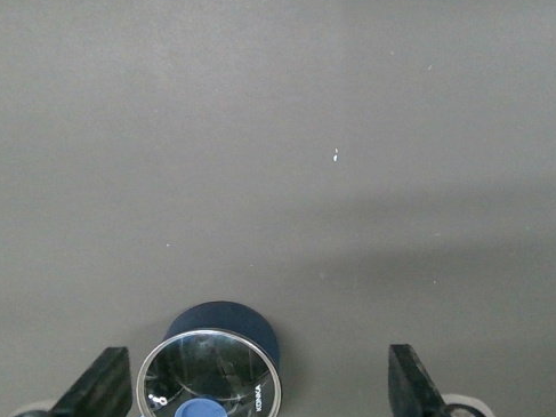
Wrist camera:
What's the range from the camera to pixel (538, 328) in metres? Roughly is fine.
Answer: 0.58 meters.
How far is pixel (202, 290) from pixel (47, 322) in metres? Roughly is fine.
Answer: 0.22 meters.
Can you tell if pixel (338, 321) is more than 0.3 meters away from the camera? Reply YES or NO.
Answer: YES.
please estimate depth for pixel (485, 221)
Measure in metres. Roughly is fine.
Answer: 0.55 meters.
quick q: pixel (127, 197) under 1 meter from the cam? Reply YES or NO.
Answer: YES.
So how far away from us is pixel (202, 290) in this picture in metres? Roughly is fine.
Answer: 0.58 meters.
If I drew a straight line from pixel (127, 197) to pixel (338, 321), how long would it be in metres? Roughly is fine.
Answer: 0.32 meters.
Pixel (331, 243) is how far from the camera in metres? Roughly is fine.
Answer: 0.56 meters.
